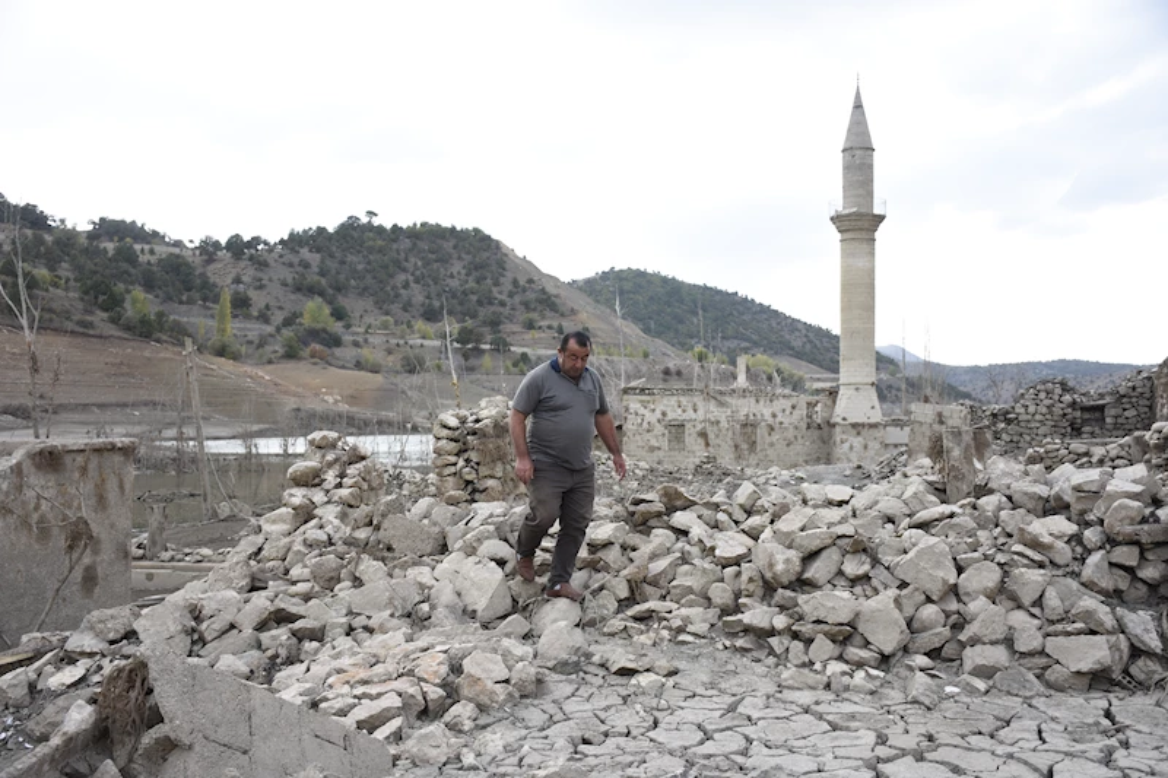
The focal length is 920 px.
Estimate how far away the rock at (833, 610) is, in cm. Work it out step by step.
Edge pixels: (798, 603), (860, 608)
Physical size ≈ 33.3 cm
Apparent size = √((860 − 798)² + (608 − 603)²) = 62 px
Depth = focal length × physical size / apparent size = 920 × 33.3 / 62 = 494.1 cm
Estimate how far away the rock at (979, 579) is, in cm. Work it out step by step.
Edge pixels: (956, 583), (1001, 583)
Physical size ≈ 24.6 cm
Apparent size = 1001 − 956 = 45 px
Depth = focal length × physical size / apparent size = 920 × 24.6 / 45 = 502.9 cm
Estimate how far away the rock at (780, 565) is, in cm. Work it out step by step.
Edge pixels: (753, 562), (802, 562)
Physical size ≈ 29.0 cm
Apparent size = 802 − 753 = 49 px
Depth = focal length × physical size / apparent size = 920 × 29.0 / 49 = 544.5 cm
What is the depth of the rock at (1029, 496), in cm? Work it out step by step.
Edge pixels: (1009, 495), (1049, 495)
Physical size ≈ 24.1 cm
Apparent size = 1049 − 1009 = 40 px
Depth = focal length × physical size / apparent size = 920 × 24.1 / 40 = 554.3 cm
